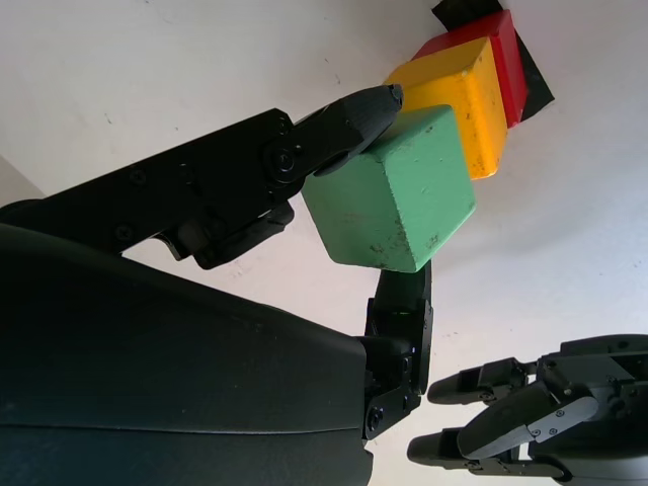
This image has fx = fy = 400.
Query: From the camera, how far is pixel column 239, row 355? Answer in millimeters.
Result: 66 millimeters.
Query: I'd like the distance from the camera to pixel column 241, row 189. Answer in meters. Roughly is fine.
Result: 0.09 meters.
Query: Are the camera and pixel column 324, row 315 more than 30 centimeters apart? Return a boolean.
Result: True
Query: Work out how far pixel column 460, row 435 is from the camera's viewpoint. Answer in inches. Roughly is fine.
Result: 7 inches.
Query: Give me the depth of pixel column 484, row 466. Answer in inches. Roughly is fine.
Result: 9 inches.
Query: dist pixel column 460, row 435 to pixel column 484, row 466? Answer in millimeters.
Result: 54 millimeters.
